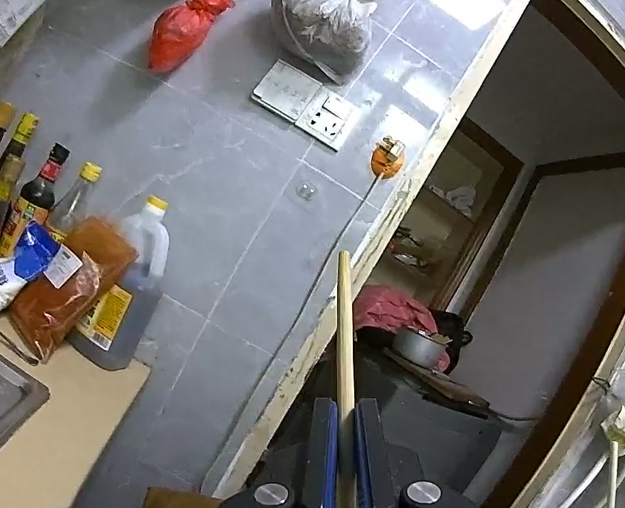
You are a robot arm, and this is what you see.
As the crow flies, the surface at (241, 355) to the surface at (401, 131) is forty-seven centimetres.
Of the surface at (477, 284) and the surface at (323, 233), the camera is farther from the surface at (477, 284).
From the lens, the surface at (241, 355) is about sixty-eight centimetres away.
The difference in camera distance, the surface at (374, 254) minus the surface at (88, 322), is eighteen centimetres.
